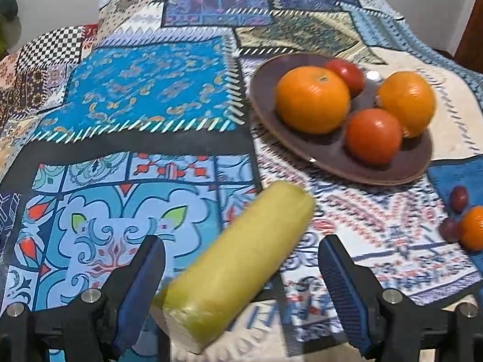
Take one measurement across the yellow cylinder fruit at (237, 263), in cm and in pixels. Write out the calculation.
Actual span ≈ 3.7 cm
Endpoints: (214, 240), (263, 289)
Apparent span = √((263 − 214)² + (289 − 240)²) = 69 px
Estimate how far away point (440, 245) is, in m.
0.179
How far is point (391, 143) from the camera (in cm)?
20.0
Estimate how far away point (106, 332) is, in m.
0.060
